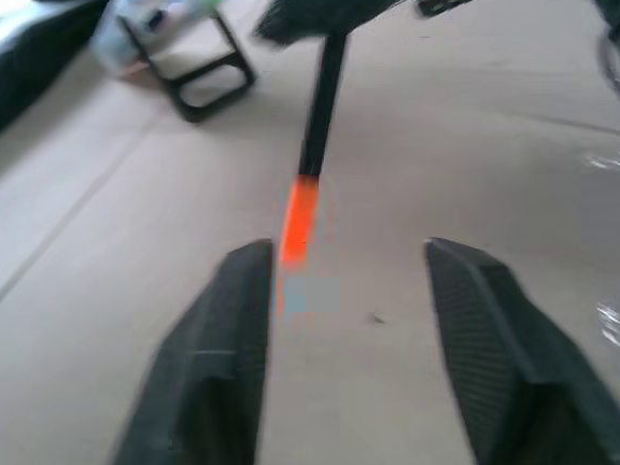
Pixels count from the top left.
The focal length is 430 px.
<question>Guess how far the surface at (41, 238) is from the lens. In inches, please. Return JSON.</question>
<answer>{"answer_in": 9.9}</answer>
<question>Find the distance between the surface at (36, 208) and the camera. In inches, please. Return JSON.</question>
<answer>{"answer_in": 10.6}</answer>
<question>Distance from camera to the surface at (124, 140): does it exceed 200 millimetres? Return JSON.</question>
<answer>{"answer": true}</answer>
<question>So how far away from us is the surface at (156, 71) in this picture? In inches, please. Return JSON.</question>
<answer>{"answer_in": 12.4}</answer>
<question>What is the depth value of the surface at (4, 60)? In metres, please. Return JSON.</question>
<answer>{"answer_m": 0.332}</answer>
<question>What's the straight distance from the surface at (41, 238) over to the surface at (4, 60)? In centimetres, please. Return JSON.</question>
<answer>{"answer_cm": 18.3}</answer>
